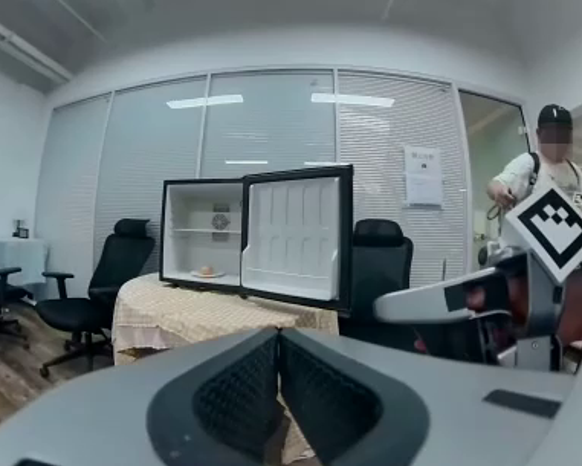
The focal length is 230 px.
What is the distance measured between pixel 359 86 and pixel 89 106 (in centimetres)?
277.0

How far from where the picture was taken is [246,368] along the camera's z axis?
3.26 inches

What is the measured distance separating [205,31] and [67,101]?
183.6 centimetres

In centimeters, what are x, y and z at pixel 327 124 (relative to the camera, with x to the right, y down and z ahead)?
(30.0, -85.4, 170.5)

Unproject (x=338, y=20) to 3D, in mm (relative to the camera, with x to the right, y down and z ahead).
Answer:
(495, -2010, 1689)

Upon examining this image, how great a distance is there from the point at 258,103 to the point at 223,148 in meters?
0.487

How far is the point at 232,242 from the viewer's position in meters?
1.128

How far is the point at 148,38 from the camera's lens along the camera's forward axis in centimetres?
172.2

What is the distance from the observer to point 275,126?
171.2cm

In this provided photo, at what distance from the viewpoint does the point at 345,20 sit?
66.46 inches

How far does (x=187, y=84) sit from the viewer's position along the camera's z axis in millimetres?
1731

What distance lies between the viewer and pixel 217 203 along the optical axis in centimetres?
113.2

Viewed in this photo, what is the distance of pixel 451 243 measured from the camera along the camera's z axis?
1.675 metres

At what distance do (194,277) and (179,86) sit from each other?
71.96 inches

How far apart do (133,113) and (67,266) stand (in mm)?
1682

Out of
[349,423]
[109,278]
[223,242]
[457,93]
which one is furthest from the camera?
[457,93]

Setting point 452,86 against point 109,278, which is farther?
point 452,86

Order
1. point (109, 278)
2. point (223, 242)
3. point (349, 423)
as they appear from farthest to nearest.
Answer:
point (109, 278) → point (223, 242) → point (349, 423)

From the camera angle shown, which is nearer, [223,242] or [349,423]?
[349,423]

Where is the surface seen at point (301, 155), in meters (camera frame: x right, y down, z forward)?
(0.087, -0.597, 1.707)

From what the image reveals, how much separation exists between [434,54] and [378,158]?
133.5 centimetres

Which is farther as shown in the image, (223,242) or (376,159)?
(376,159)

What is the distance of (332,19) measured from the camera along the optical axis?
168.9 centimetres
